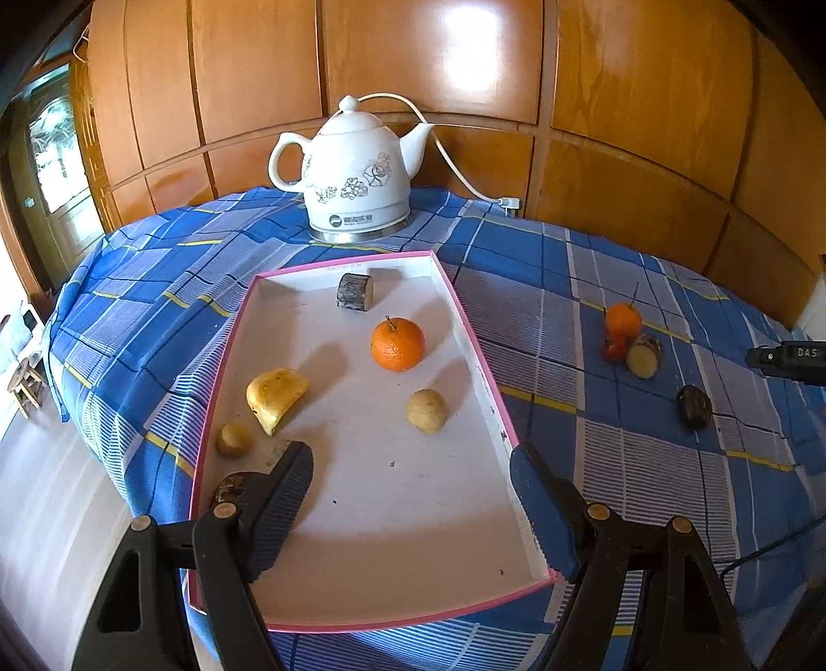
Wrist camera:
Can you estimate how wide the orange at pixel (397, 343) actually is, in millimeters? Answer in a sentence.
A gripper closing on the orange at pixel (397, 343) needs an opening of about 38 millimeters.
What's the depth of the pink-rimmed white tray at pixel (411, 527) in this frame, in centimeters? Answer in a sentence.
The pink-rimmed white tray at pixel (411, 527) has a depth from the camera of 16.1 centimeters.
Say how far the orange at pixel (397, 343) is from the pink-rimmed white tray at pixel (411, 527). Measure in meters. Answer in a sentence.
The distance from the orange at pixel (397, 343) to the pink-rimmed white tray at pixel (411, 527) is 0.121 meters.
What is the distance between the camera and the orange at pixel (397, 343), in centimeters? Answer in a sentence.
The camera sees the orange at pixel (397, 343) at a depth of 21.8 centimeters.
